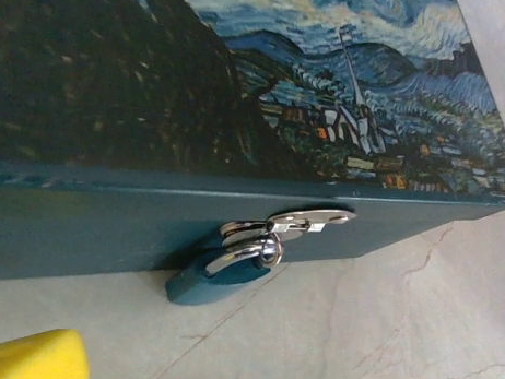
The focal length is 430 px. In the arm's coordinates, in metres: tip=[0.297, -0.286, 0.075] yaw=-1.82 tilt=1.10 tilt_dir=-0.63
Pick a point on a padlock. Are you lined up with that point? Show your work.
Padlock: at (221, 268)
Where the gripper would land, going straight down: (196, 377)
Error right in the picture ≈ -0.010 m, ignoring height (the point only appears right of the landing spot because of the viewpoint)
Error up in the picture ≈ 0.023 m
Picture right, in the arm's axes = (cos(yaw), sin(yaw)) = (cos(-1.82), sin(-1.82)) = (-0.247, -0.969)
Picture up, in the arm's axes = (-sin(yaw), cos(yaw)) = (0.969, -0.247)
Move = error right × picture right + error up × picture up = -0.010 × (-0.247, -0.969) + 0.023 × (0.969, -0.247) = (0.025, 0.004) m
Goal = tip + move = (0.297, -0.286) + (0.025, 0.004) = (0.322, -0.282) m
Distance to move = √(0.025² + 0.004²) = 0.025 m
Lined up (within 0.02 m)? 0.025 ≥ 0.02, so no
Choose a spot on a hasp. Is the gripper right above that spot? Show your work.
Hasp: at (310, 221)
Where the gripper would land, going straight down: (196, 377)
Error right in the picture ≈ -0.003 m
Error up in the picture ≈ 0.027 m
Picture right, in the arm's axes = (cos(yaw), sin(yaw)) = (cos(-1.82), sin(-1.82)) = (-0.247, -0.969)
Picture up, in the arm's axes = (-sin(yaw), cos(yaw)) = (0.969, -0.247)
Move = error right × picture right + error up × picture up = -0.003 × (-0.247, -0.969) + 0.027 × (0.969, -0.247) = (0.027, -0.004) m
Goal = tip + move = (0.297, -0.286) + (0.027, -0.004) = (0.324, -0.290) m
Distance to move = √(0.027² + (-0.004)²) = 0.027 m
Lined up (within 0.02 m)? 0.027 ≥ 0.02, so no
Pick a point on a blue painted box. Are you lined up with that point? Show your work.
Blue painted box: at (282, 69)
Where the gripper would land, going straight down: (196, 377)
Error right in the picture ≈ -0.021 m, ignoring height (the point only appears right of the landing spot because of the viewpoint)
Error up in the picture ≈ 0.053 m
Picture right, in the arm's axes = (cos(yaw), sin(yaw)) = (cos(-1.82), sin(-1.82)) = (-0.247, -0.969)
Picture up, in the arm's axes = (-sin(yaw), cos(yaw)) = (0.969, -0.247)
Move = error right × picture right + error up × picture up = -0.021 × (-0.247, -0.969) + 0.053 × (0.969, -0.247) = (0.057, 0.007) m
Goal = tip + move = (0.297, -0.286) + (0.057, 0.007) = (0.354, -0.279) m
Distance to move = √(0.057² + 0.007²) = 0.057 m
Lined up (within 0.02 m)? 0.057 ≥ 0.02, so no
